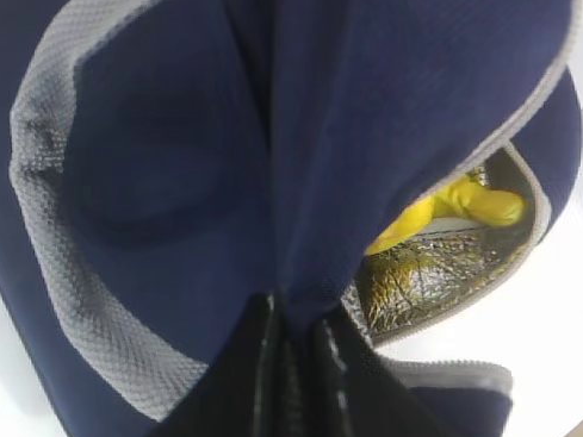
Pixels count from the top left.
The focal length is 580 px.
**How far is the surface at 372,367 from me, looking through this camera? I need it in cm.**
roughly 9.0 cm

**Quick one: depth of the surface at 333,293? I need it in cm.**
roughly 11.6 cm

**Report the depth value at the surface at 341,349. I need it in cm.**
roughly 9.5 cm

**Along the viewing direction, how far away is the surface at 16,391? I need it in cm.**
roughly 27.0 cm

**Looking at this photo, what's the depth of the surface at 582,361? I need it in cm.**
roughly 43.7 cm

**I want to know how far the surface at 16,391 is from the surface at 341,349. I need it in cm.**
roughly 22.7 cm

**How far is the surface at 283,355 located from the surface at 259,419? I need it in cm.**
roughly 2.4 cm

